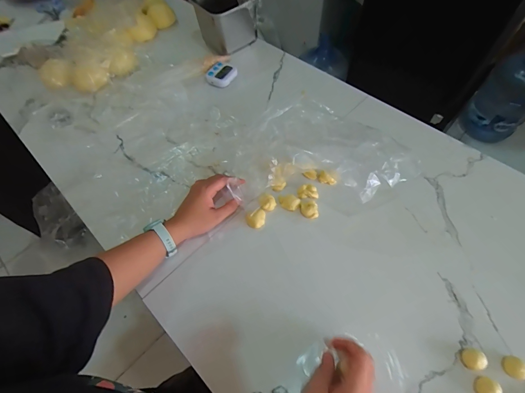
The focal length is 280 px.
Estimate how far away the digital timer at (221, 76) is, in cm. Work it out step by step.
Edge pixels: (230, 65), (211, 85)
Actual size ≈ 6.6 cm
Size in pixels = √((230 − 211)² + (85 − 65)²) = 28 px
Distance from the camera = focal length × actual size ÷ size in pixels = 280 × 6.6 ÷ 28 = 66.0 cm
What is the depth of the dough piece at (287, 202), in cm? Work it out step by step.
Edge pixels: (278, 201), (300, 201)
Actual size ≈ 3.9 cm
Size in pixels = 300 − 278 = 22 px
Distance from the camera = focal length × actual size ÷ size in pixels = 280 × 3.9 ÷ 22 = 49.6 cm
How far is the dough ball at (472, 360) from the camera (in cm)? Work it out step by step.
Edge pixels: (460, 359), (487, 359)
Actual size ≈ 3.4 cm
Size in pixels = 487 − 460 = 27 px
Distance from the camera = focal length × actual size ÷ size in pixels = 280 × 3.4 ÷ 27 = 35.3 cm
